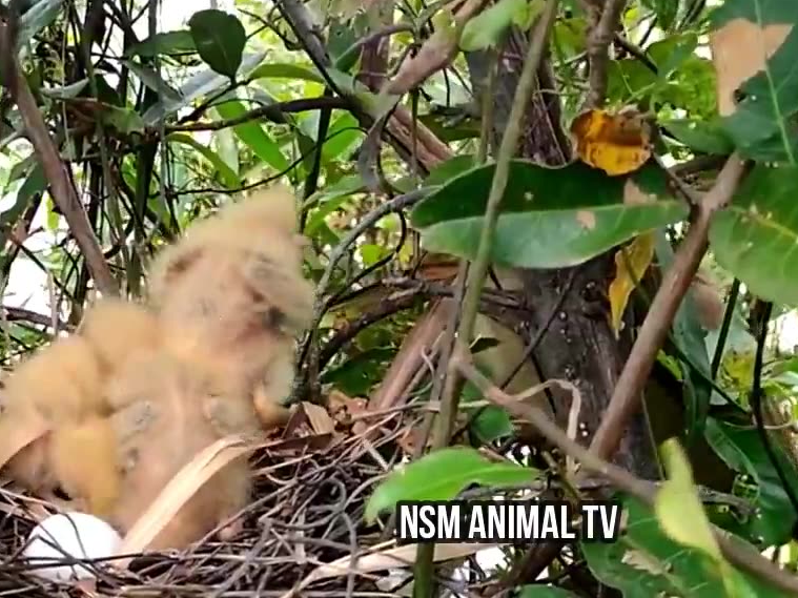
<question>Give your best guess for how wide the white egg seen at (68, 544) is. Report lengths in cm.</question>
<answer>2.7 cm</answer>
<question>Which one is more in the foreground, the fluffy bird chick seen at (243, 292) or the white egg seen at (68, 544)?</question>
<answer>The white egg</answer>
